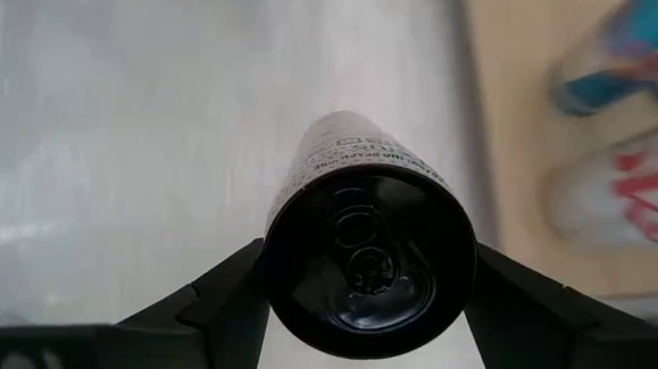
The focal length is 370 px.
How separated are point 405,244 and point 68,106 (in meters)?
0.39

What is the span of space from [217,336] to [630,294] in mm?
305

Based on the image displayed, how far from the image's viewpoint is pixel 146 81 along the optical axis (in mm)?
355

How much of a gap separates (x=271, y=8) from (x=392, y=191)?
0.34 metres

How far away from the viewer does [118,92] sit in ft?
1.16

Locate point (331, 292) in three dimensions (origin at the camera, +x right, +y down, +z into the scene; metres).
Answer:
(0.000, 0.026, 0.088)

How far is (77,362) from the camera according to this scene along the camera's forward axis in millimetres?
35

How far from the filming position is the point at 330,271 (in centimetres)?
8.8

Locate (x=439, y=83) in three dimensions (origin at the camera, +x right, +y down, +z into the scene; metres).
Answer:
(0.103, -0.094, 0.346)

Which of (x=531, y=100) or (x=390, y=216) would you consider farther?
(x=531, y=100)

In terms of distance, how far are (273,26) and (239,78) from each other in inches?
2.48

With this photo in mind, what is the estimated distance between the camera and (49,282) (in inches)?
12.08

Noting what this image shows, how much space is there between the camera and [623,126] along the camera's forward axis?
0.912ft

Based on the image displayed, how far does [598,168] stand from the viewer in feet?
0.78

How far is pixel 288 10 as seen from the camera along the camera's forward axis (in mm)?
367

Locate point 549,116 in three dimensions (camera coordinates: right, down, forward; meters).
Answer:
(0.169, -0.052, 0.283)

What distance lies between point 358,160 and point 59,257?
33.8cm

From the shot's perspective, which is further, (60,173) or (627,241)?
(60,173)

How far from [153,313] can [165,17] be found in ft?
1.26

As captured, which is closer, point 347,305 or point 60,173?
point 347,305

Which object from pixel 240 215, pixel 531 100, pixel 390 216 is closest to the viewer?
pixel 390 216

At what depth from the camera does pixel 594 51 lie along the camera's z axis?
0.809ft

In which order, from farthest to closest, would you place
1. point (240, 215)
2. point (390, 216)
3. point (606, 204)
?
point (240, 215) → point (606, 204) → point (390, 216)
